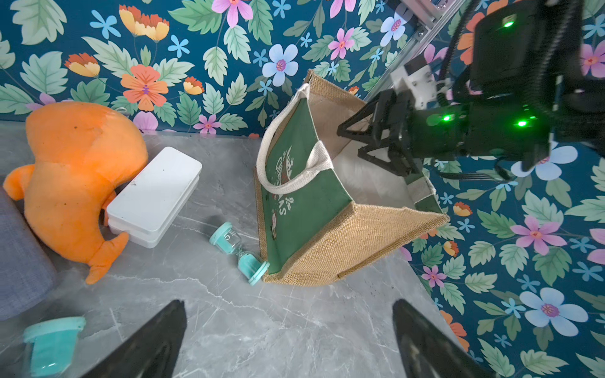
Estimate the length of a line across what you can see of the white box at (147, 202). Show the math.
Physical size ≈ 13.8 cm
Edges: (127, 232), (182, 152)
Size in the image = √((182 − 127)² + (232 − 152)²) = 97 px
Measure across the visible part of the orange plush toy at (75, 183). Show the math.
Physical size ≈ 17.8 cm
Edges: (52, 248), (103, 106)
Size in the image = √((103 − 52)² + (248 − 106)²) = 151 px
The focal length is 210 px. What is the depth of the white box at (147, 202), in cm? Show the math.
Distance from the camera = focal length × physical size ÷ size in the image = 210 × 13.8 ÷ 97 = 29.9 cm
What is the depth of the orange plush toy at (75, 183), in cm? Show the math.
Distance from the camera = focal length × physical size ÷ size in the image = 210 × 17.8 ÷ 151 = 24.8 cm
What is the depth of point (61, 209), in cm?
24.1
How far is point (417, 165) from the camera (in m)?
0.283
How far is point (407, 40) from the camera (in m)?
0.545
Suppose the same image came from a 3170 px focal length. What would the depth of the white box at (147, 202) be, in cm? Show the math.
Distance from the camera = focal length × physical size ÷ size in the image = 3170 × 13.8 ÷ 97 = 451.0 cm
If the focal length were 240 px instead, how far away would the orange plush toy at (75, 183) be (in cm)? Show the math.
Distance from the camera = focal length × physical size ÷ size in the image = 240 × 17.8 ÷ 151 = 28.3 cm
